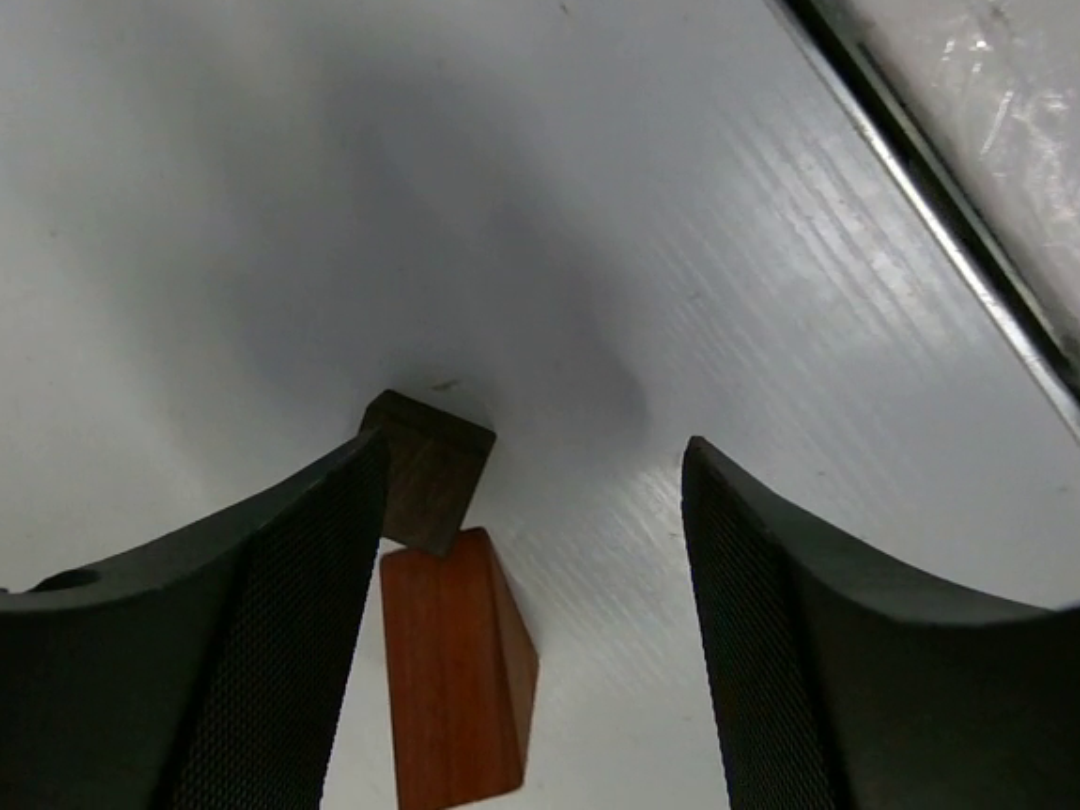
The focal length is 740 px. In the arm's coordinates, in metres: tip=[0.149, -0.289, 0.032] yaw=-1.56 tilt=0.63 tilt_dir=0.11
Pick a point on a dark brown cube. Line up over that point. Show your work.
Dark brown cube: pixel (427, 468)
Spot straight below the gripper: (546, 407)
Error right in the picture: about -0.026 m
Error up in the picture: about -0.012 m
Picture right, in the arm's axes = (cos(yaw), sin(yaw)) = (cos(-1.56), sin(-1.56)) = (0.011, -1.000)
Picture up, in the arm's axes = (-sin(yaw), cos(yaw)) = (1.000, 0.011)
Move = error right * picture right + error up * picture up = -0.026 * (0.011, -1.000) + (-0.012) * (1.000, 0.011) = (-0.012, 0.026) m
New position = tip + move = (0.149, -0.289) + (-0.012, 0.026) = (0.137, -0.263) m
Length of the move = sqrt((-0.012)^2 + 0.026^2) = 0.029 m
Lined up already (within 0.02 m)? 0.029 >= 0.02, so no
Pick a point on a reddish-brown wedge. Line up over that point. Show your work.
Reddish-brown wedge: pixel (455, 669)
Spot straight below the gripper: (546, 407)
Error right in the picture: about -0.020 m
Error up in the picture: about -0.058 m
Picture right, in the arm's axes = (cos(yaw), sin(yaw)) = (cos(-1.56), sin(-1.56)) = (0.011, -1.000)
Picture up, in the arm's axes = (-sin(yaw), cos(yaw)) = (1.000, 0.011)
Move = error right * picture right + error up * picture up = -0.020 * (0.011, -1.000) + (-0.058) * (1.000, 0.011) = (-0.058, 0.019) m
New position = tip + move = (0.149, -0.289) + (-0.058, 0.019) = (0.091, -0.270) m
Length of the move = sqrt((-0.058)^2 + 0.019^2) = 0.061 m
Lined up already (within 0.02 m)? 0.061 >= 0.02, so no
